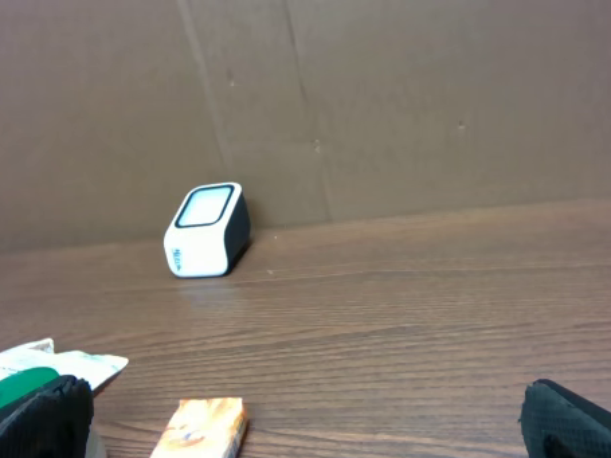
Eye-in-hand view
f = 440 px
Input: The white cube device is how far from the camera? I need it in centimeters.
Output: 56.0
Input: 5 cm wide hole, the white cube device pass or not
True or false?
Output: False.
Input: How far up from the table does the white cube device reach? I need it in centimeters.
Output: 8.7
